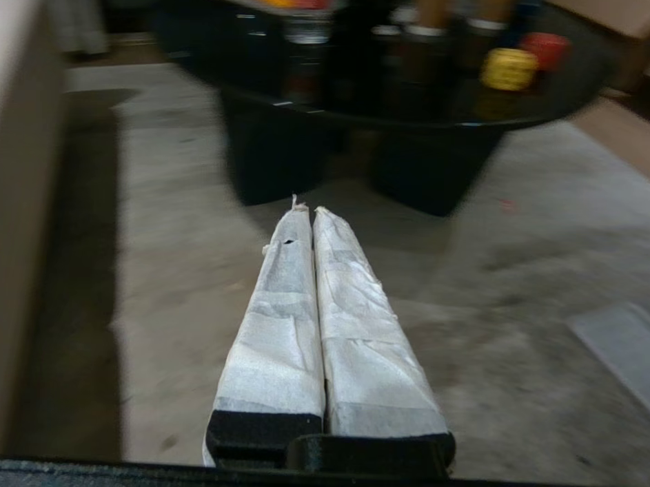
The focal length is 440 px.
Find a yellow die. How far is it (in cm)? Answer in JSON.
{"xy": [511, 64], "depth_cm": 68.5}
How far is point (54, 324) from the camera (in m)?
0.89
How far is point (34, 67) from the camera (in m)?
0.93
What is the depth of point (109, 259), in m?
1.02
